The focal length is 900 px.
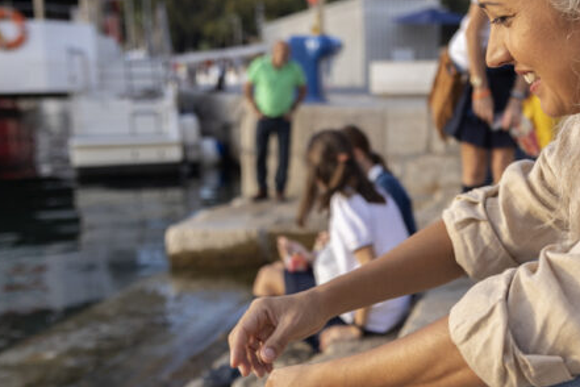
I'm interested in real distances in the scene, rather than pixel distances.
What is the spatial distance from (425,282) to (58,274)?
290 inches

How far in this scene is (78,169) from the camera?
14.7 meters

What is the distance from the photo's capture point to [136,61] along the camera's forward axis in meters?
17.6

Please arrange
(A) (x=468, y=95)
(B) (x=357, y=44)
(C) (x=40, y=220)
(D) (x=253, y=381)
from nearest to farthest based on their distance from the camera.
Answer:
(D) (x=253, y=381), (A) (x=468, y=95), (C) (x=40, y=220), (B) (x=357, y=44)

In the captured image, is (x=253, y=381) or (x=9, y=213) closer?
(x=253, y=381)

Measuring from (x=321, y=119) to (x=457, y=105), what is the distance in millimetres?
4199

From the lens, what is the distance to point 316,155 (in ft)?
14.2

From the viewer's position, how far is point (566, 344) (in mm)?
1063

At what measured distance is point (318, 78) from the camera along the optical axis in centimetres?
1354

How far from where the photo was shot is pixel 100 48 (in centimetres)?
1784

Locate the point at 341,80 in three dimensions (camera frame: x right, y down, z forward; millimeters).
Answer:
(1687, -3587, 29240)

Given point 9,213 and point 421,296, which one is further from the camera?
point 9,213

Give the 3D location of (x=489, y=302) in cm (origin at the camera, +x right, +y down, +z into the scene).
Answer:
(25, 14, 111)

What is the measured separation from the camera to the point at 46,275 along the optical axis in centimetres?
855

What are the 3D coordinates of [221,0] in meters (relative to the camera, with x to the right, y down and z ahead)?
(-3.43, -9.94, 48.45)

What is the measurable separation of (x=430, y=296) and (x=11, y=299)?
466cm

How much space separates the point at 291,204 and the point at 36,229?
12.0ft

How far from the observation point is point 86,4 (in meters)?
17.0

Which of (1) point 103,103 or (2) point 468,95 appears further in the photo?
(1) point 103,103

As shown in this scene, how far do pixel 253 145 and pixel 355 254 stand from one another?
556cm

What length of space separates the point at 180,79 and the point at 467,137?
21525 millimetres

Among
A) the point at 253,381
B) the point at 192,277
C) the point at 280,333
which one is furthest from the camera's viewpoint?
the point at 192,277

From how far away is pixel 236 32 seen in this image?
49326mm
